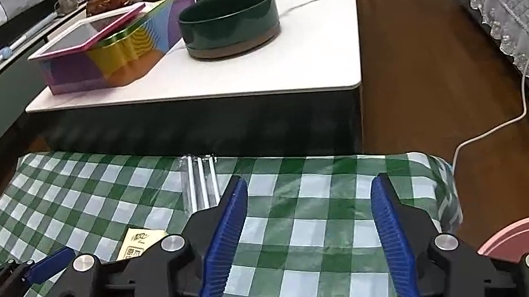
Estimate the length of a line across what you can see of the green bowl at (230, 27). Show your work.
Actual size ≈ 13.6 cm
Edge pixels: (181, 33), (278, 12)
Size in pixels = √((278 − 181)² + (33 − 12)²) = 99 px
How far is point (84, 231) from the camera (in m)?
0.314
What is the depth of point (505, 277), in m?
0.063
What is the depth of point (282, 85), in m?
0.331
